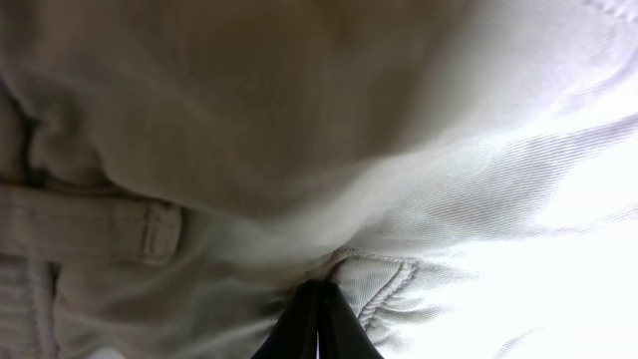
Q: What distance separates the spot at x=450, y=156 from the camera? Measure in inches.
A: 3.1 in, roughly.
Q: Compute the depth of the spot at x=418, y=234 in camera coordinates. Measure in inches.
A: Roughly 3.5 in.
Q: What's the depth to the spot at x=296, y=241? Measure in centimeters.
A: About 8.4 cm from the camera.
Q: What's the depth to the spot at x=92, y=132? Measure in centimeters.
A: About 6.7 cm from the camera.
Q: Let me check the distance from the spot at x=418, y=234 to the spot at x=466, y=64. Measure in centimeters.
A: I'd say 4.6 cm.
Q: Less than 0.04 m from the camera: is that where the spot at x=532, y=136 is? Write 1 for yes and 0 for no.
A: 0
